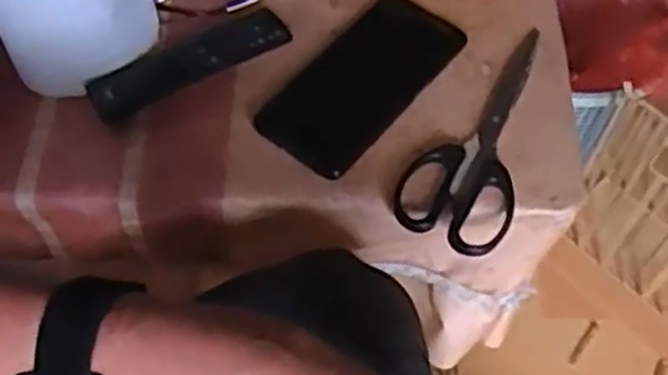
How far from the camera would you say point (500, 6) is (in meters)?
0.636

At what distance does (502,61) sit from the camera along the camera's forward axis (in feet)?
1.997

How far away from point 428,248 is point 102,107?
0.824 ft

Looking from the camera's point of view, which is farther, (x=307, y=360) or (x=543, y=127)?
(x=543, y=127)

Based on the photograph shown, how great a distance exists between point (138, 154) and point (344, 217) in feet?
0.479

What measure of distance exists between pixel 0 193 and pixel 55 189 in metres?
0.035

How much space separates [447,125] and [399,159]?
0.155 ft

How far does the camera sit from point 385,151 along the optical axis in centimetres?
56.4

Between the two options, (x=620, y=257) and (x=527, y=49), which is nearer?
(x=527, y=49)

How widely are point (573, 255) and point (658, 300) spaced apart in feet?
0.353

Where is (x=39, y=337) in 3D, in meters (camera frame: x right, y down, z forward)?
(-0.107, 0.054, 0.304)

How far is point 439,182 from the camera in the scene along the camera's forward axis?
21.70 inches

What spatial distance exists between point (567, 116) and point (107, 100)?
0.321m

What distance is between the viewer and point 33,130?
1.852 ft

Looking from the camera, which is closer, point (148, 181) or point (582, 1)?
point (148, 181)

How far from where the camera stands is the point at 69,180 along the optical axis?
554 millimetres

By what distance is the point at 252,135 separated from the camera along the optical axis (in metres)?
0.568

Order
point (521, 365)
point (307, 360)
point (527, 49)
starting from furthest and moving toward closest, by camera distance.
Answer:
point (521, 365) > point (527, 49) > point (307, 360)

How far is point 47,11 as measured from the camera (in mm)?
521

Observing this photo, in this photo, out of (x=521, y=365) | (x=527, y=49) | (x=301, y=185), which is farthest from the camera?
(x=521, y=365)

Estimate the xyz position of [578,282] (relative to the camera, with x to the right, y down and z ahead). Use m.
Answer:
(0.283, 0.109, 0.963)

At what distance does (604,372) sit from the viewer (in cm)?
93.2

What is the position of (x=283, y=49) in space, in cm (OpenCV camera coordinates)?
(-3.7, -10.1, 60.5)
